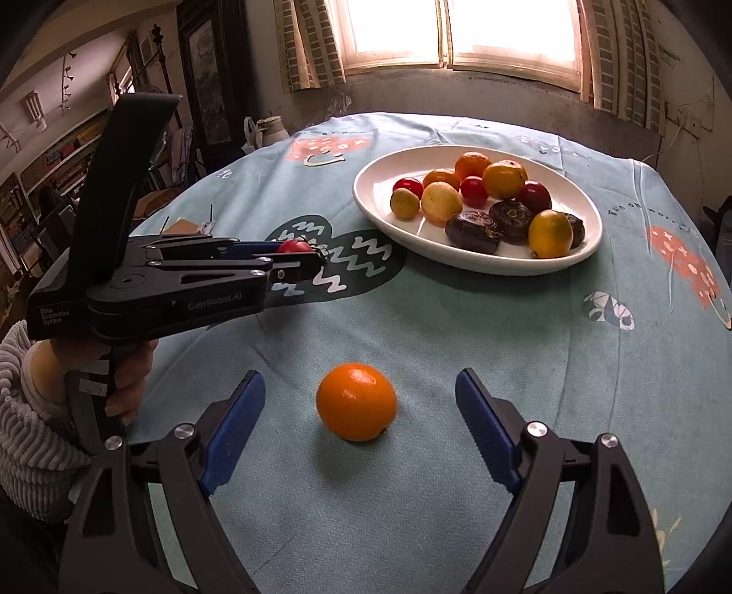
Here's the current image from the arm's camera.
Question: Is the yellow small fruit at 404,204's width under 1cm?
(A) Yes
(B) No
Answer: B

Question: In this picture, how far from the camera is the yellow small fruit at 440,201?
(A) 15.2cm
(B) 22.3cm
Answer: B

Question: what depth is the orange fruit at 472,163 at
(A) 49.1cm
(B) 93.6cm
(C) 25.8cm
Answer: C

